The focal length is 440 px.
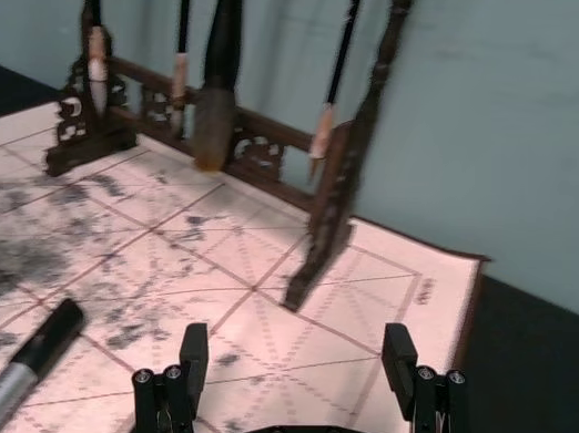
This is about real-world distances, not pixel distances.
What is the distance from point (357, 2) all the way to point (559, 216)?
0.247 m

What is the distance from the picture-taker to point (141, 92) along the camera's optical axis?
0.358 meters

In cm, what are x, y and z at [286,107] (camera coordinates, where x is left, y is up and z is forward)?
(0.3, 10.5, 41.8)

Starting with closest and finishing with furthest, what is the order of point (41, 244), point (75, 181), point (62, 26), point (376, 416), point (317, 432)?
point (317, 432), point (376, 416), point (41, 244), point (75, 181), point (62, 26)

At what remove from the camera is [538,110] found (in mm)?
329

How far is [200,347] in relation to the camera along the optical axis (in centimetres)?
15.2

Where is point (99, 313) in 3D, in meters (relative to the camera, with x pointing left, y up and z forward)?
(0.120, -0.062, 0.274)

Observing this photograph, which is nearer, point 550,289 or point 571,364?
point 571,364

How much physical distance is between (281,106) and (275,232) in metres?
0.127

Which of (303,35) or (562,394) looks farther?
(303,35)

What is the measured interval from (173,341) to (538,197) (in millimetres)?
301

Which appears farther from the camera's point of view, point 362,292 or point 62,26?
point 62,26

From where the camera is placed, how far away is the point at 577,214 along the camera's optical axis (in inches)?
13.80

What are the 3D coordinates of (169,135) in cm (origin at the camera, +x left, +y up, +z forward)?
(10.0, 6.7, 35.7)

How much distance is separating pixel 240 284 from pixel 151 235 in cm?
8.5

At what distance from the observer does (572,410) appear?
0.907 ft

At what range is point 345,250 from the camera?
374mm

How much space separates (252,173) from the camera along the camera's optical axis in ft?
1.096

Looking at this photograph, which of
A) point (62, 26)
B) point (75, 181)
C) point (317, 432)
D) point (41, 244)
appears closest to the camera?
point (317, 432)

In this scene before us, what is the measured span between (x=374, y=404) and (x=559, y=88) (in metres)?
0.257

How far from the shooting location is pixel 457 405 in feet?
0.438

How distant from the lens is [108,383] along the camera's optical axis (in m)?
0.238

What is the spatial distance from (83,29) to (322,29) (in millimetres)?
197
